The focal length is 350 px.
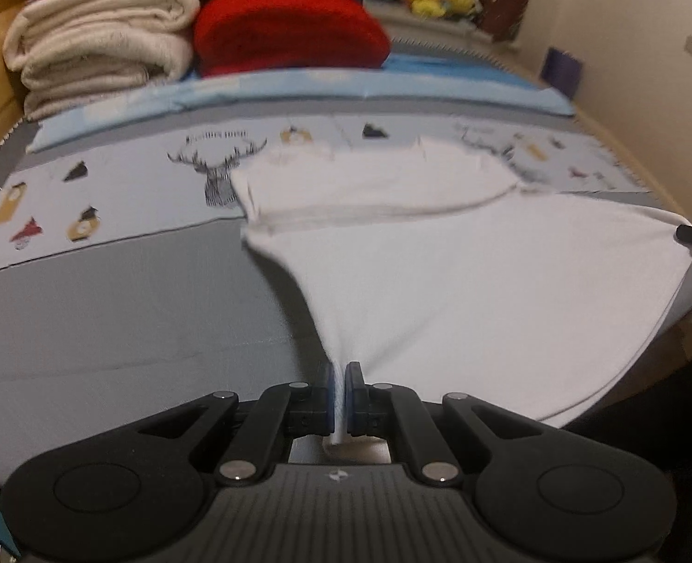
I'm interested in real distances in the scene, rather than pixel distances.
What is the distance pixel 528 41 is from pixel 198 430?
2.126 meters

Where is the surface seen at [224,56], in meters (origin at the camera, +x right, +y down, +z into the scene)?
(-0.330, -0.619, 0.768)

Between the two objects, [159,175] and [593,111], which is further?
[593,111]

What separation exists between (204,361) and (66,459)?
300 mm

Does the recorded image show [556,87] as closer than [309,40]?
No

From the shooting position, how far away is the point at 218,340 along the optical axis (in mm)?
349

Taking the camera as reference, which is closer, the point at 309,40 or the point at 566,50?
the point at 309,40

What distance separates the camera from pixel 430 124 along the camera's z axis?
75.5 cm

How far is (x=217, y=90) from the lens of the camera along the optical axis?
0.713 metres

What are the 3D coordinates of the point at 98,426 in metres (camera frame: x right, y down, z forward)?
(-0.251, 0.148, 0.264)

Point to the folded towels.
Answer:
(100, 37)

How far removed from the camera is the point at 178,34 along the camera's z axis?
2.254 ft

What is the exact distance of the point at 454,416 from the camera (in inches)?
3.38

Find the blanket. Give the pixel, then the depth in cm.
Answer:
(290, 32), 76.1 cm

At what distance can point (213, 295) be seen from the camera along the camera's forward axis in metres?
0.383

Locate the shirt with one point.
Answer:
[466,273]

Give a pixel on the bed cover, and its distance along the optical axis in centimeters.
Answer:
(119, 310), 35.0 centimeters

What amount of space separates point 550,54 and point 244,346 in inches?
76.26

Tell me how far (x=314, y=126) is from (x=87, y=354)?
0.587 metres

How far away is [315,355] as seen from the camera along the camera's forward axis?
35.8 centimetres

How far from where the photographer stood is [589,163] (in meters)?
0.820
